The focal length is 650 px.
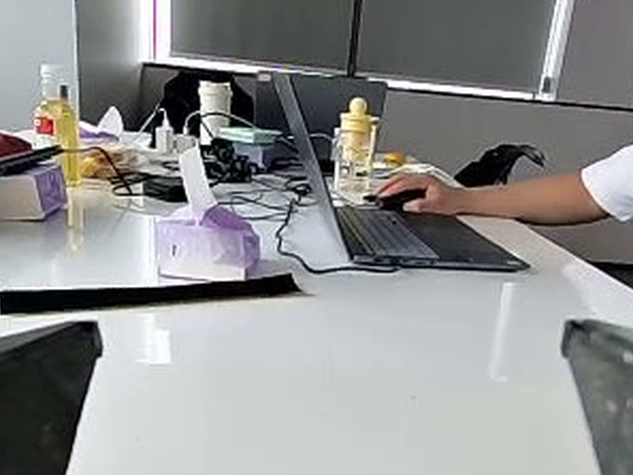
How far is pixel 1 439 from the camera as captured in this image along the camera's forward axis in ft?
0.25

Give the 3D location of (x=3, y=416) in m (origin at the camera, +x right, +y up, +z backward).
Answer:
(-0.036, -0.021, -0.076)

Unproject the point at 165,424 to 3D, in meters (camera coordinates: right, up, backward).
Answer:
(-0.095, -0.118, -0.402)

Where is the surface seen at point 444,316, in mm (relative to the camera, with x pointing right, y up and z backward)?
(128, -80, -638)

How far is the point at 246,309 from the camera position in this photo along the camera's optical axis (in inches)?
24.19

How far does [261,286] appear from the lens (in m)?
0.67

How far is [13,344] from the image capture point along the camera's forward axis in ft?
0.27

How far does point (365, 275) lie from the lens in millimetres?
759

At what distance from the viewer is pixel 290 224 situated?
0.98 metres

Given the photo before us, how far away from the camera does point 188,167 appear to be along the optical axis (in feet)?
2.34

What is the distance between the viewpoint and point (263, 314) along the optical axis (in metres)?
0.60

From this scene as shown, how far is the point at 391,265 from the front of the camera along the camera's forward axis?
806mm
